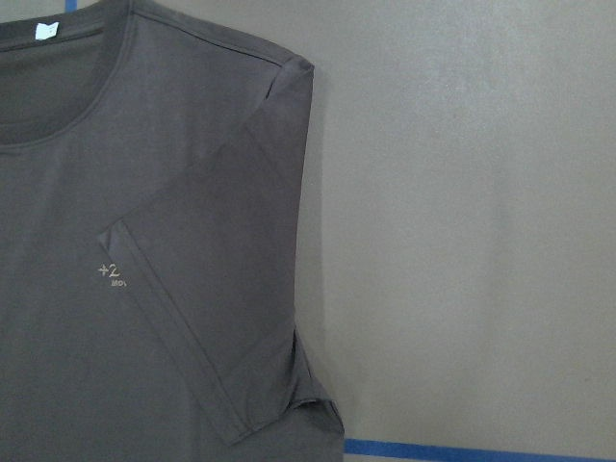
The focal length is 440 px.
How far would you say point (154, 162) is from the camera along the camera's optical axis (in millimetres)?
321

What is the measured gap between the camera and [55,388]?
1.058 ft

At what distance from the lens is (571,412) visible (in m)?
0.271

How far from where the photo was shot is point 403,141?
0.296 m

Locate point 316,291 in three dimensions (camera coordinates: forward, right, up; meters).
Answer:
(0.300, 0.005, -0.041)

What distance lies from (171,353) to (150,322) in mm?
27

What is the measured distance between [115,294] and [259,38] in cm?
20.9

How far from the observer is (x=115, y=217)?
1.060 feet

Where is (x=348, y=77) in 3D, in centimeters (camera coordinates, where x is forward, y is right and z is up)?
(30.5, 2.7, 10.4)

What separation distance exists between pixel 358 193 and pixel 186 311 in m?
0.144

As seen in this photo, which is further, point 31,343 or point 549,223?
point 31,343

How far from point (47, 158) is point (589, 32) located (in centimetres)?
38.6

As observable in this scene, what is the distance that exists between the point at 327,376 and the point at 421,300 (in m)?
0.079

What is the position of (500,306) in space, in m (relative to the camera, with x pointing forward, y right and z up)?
(0.281, 0.121, -0.049)

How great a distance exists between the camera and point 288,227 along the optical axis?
0.300 meters

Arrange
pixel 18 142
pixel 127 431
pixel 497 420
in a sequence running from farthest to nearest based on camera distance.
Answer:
pixel 18 142 > pixel 127 431 > pixel 497 420

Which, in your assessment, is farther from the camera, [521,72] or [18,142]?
[18,142]

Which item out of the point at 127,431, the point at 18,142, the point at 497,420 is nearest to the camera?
the point at 497,420

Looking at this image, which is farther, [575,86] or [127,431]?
[127,431]

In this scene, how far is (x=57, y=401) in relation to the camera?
0.322 metres

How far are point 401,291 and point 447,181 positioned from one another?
7.7 centimetres

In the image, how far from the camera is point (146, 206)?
12.58 inches

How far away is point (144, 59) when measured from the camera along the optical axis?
327 mm
